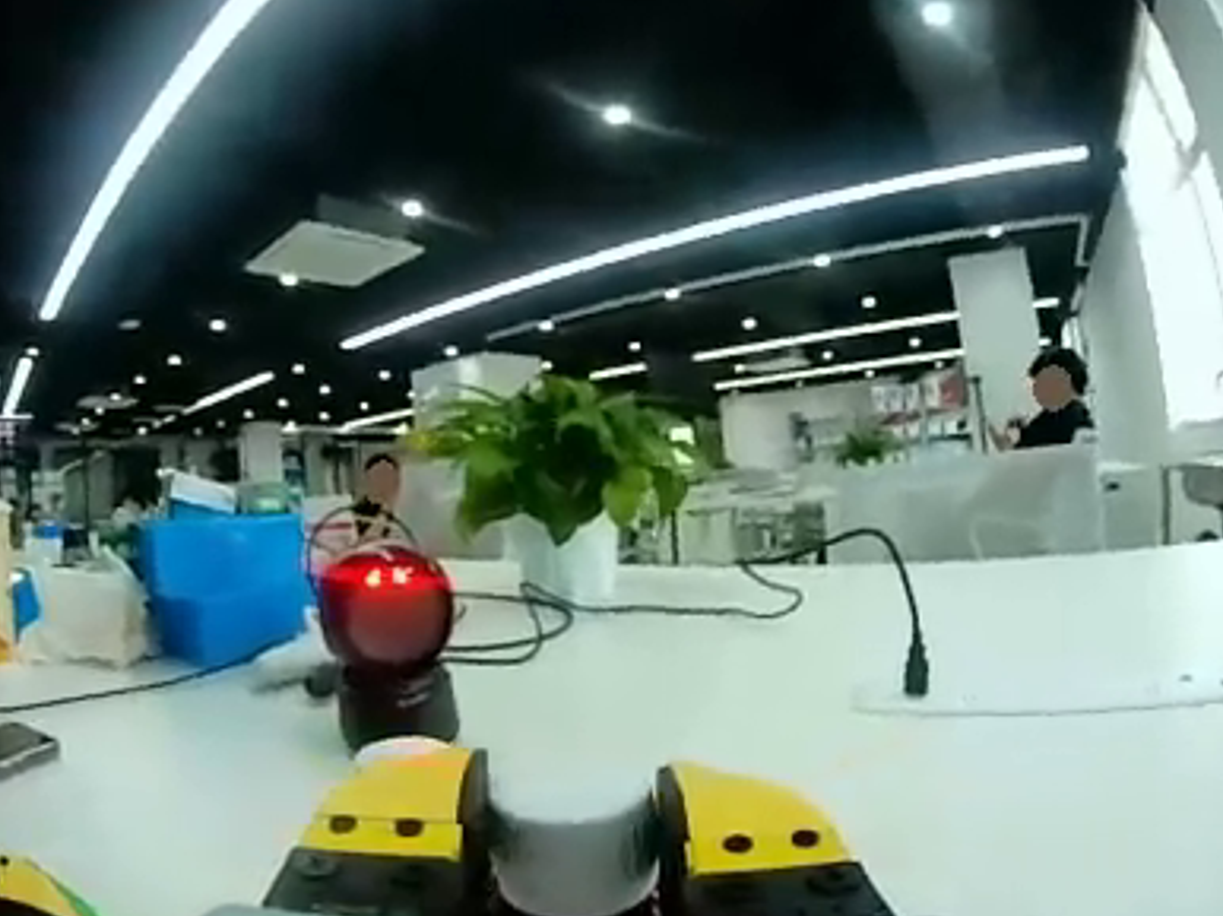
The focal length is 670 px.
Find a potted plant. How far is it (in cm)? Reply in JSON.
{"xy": [559, 458], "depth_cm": 83.0}
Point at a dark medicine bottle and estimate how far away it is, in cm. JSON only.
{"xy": [587, 854], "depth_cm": 9.0}
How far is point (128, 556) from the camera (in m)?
0.614
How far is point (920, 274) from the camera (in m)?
4.828
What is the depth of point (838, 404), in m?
4.891
